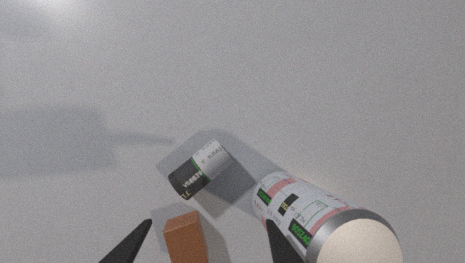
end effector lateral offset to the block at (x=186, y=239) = 3.1 cm left
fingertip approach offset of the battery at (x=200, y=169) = 6.8 cm
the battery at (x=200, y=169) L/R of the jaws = left
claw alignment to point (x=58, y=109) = 16.3 cm left, 4.6 cm up
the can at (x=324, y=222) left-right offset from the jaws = 6.9 cm right
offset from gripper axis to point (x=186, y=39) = 3.8 cm left, 11.5 cm up
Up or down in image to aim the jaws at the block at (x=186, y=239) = down
